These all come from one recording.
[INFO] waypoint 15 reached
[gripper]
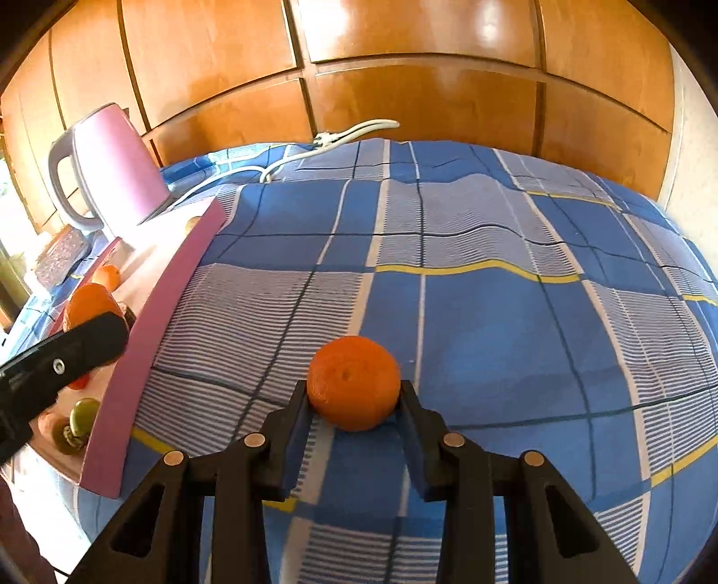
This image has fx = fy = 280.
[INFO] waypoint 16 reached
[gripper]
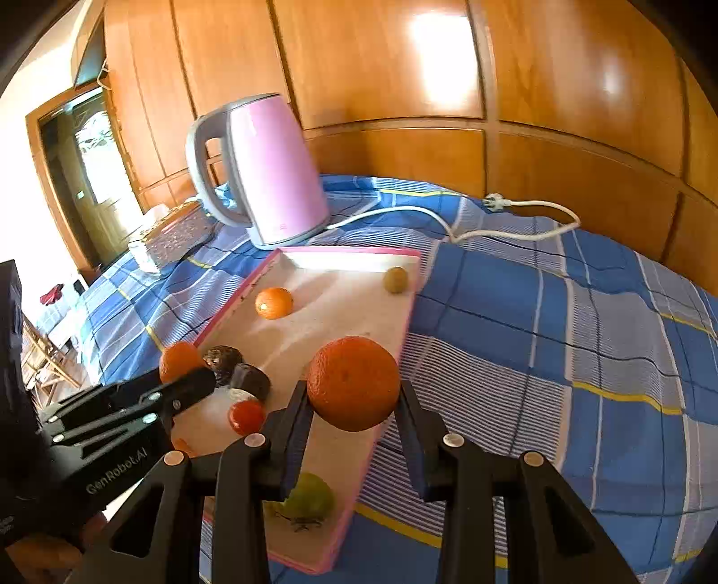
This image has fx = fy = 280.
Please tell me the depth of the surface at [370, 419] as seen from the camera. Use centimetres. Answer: 9.9 cm
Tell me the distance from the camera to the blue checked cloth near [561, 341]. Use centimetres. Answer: 21.1 cm
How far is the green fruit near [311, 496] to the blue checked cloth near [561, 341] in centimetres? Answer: 25.2 cm
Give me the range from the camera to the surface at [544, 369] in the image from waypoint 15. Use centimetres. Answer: 12.1 cm
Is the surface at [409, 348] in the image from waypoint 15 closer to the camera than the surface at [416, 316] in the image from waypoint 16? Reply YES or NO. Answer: YES
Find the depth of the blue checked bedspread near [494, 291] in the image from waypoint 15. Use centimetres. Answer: 16.3 cm
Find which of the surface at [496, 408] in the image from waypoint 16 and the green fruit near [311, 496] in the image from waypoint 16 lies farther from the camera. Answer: the surface at [496, 408] in the image from waypoint 16
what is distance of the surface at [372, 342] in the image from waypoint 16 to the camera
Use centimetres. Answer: 11.1 cm
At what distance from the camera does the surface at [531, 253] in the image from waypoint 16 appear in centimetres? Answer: 30.8 cm
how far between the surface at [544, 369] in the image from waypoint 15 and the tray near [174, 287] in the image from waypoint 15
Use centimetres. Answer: 26.1 cm
